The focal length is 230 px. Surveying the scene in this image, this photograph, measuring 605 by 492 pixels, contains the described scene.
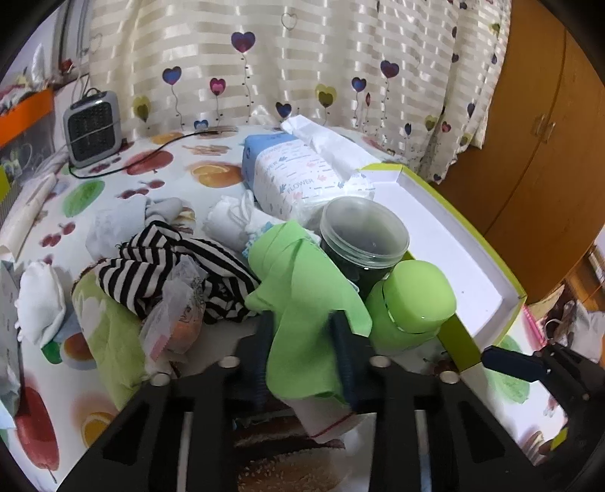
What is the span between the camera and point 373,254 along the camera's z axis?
0.478 ft

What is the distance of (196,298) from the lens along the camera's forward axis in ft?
0.379

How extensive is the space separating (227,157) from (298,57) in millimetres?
396

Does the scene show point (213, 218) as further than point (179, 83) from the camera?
No

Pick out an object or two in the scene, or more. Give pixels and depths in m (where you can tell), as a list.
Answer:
- small grey fan heater (92,129)
- tissue pack (291,174): 0.184 m
- green cloth (303,303): 0.110 m
- black-and-white striped garment (170,265)

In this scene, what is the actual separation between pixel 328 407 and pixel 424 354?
0.384 ft

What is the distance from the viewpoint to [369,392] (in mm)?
65

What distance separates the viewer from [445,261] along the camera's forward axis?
24.5cm

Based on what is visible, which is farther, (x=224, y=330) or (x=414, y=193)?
(x=414, y=193)

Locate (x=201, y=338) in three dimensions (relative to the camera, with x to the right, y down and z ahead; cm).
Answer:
(-7.1, 5.7, 14.7)

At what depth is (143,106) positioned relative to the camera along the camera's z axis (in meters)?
0.373

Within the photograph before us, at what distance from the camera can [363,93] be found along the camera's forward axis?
1.770ft

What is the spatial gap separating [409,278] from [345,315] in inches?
2.21

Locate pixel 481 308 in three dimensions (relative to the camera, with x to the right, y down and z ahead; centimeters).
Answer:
(20.6, 5.9, 20.4)

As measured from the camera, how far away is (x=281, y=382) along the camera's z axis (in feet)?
0.289

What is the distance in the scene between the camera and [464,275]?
9.20 inches

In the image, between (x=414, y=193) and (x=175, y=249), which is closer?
(x=175, y=249)

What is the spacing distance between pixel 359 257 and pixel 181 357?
0.416 ft
